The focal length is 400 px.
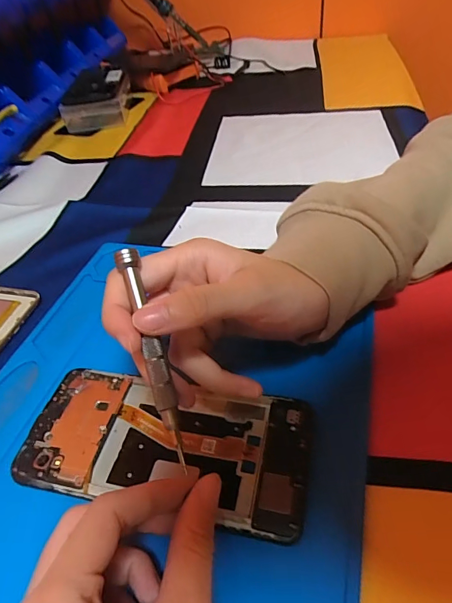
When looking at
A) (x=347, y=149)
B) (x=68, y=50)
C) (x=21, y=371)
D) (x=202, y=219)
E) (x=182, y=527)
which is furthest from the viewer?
(x=68, y=50)

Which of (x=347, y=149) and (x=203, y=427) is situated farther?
(x=347, y=149)

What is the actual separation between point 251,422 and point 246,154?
1.118 feet

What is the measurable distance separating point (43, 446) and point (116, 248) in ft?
0.581

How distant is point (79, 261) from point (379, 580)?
30.0 centimetres

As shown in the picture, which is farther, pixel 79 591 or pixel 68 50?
pixel 68 50

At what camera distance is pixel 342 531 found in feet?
0.581

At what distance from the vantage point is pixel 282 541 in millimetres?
174

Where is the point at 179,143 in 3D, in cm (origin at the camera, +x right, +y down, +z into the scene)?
(-6.3, -21.6, 55.0)

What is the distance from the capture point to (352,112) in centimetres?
51.4

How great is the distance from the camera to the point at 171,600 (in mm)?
135

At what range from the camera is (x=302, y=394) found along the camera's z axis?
0.224 m

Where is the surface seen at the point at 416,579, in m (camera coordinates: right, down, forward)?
(0.078, 0.114, 0.164)

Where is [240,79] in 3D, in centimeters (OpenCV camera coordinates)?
(2.4, -36.5, 65.7)

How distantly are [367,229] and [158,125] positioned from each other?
0.394m

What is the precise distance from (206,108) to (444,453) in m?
0.536

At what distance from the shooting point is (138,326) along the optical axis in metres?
0.173

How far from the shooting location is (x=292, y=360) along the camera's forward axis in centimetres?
24.5

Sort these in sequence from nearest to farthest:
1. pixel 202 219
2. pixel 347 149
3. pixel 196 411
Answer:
pixel 196 411 → pixel 202 219 → pixel 347 149

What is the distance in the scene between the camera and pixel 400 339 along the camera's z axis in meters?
0.250

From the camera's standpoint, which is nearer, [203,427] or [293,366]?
[203,427]

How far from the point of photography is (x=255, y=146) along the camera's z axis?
47.3cm

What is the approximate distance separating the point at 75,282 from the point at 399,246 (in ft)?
0.792
